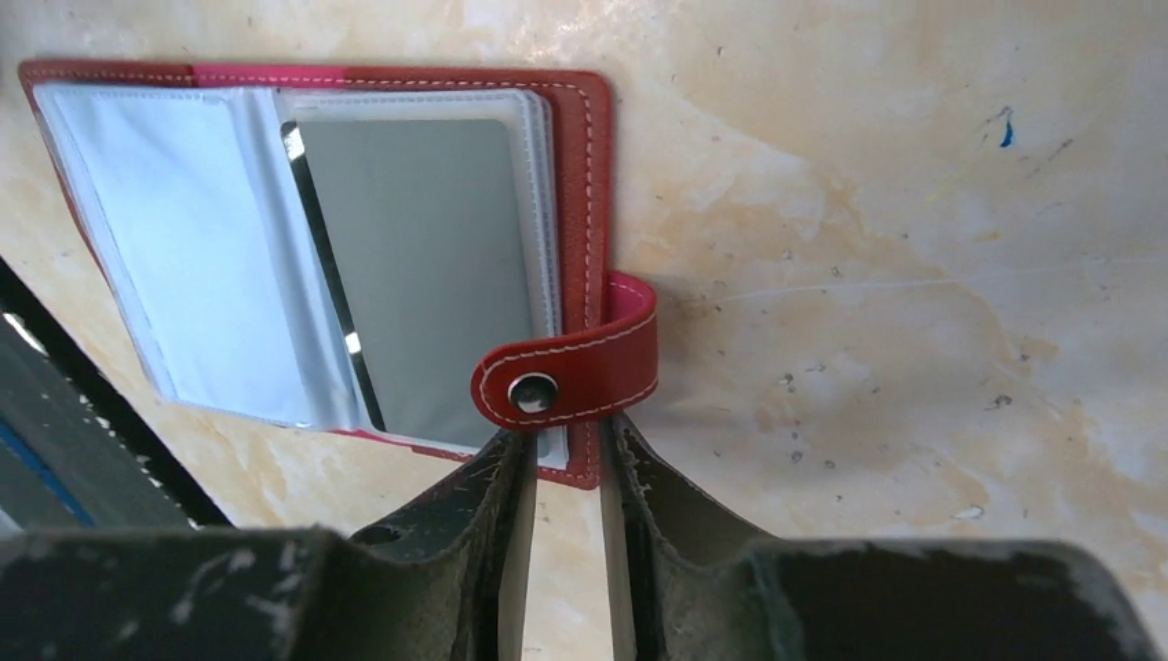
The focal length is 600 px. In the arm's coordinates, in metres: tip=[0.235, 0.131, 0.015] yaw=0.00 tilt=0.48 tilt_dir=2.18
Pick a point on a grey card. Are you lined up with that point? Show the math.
Grey card: pixel (411, 175)
Going straight down, the gripper lands at: (568, 416)
Gap right in the image ≈ -0.033 m
Gap up in the image ≈ 0.058 m
Image right, in the arm's axes = (cos(yaw), sin(yaw)) = (cos(0.00), sin(0.00)) = (1.000, 0.000)
Image up, in the arm's axes = (-sin(yaw), cos(yaw)) = (0.000, 1.000)
Move = gap right × image right + gap up × image up = -0.033 × (1.000, 0.000) + 0.058 × (0.000, 1.000) = (-0.033, 0.058) m
Goal = tip + move = (0.235, 0.131) + (-0.033, 0.058) = (0.202, 0.189) m
Length of the move = √((-0.033)² + 0.058²) = 0.067 m
Lined up (within 0.02 m)? 0.067 ≥ 0.02, so no
